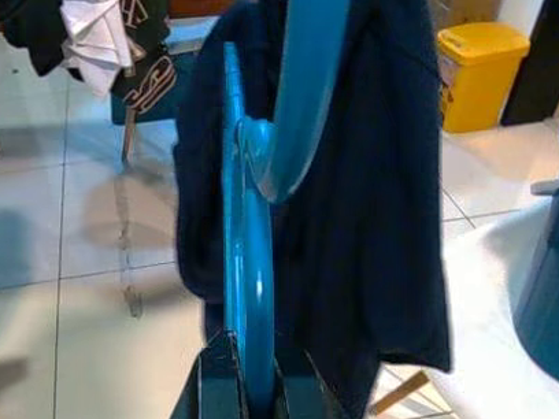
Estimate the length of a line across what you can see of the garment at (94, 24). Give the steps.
True size: about 10.3 cm
Endpoints: (65, 25), (124, 24)
Apparent size = sqrt((124 - 65)^2 + (25 - 24)^2) = 59 px
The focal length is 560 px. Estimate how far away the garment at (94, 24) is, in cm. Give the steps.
Depth = focal length * true size / apparent size = 560 * 10.3 / 59 = 97.8 cm
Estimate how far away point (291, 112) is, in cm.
7.0
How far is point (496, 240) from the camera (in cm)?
85.9
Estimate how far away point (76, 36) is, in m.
0.979
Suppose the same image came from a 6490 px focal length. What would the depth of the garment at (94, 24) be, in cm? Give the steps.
Depth = focal length * true size / apparent size = 6490 * 10.3 / 59 = 1133.0 cm
